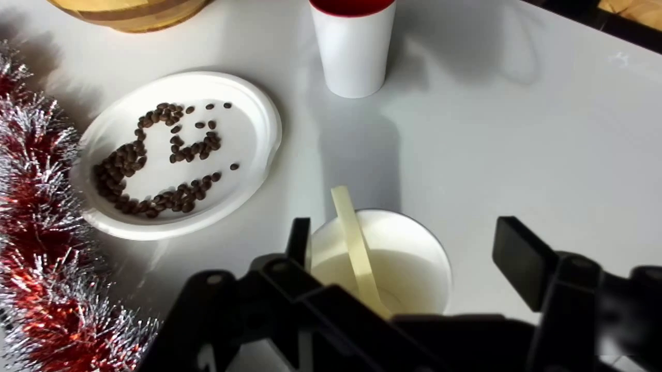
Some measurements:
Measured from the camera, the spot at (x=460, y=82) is 44.8 cm away.
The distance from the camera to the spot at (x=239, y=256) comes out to 35.5 cm.
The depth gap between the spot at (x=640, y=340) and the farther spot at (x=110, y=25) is 38.6 cm.
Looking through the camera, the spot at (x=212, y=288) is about 10.5 cm away.
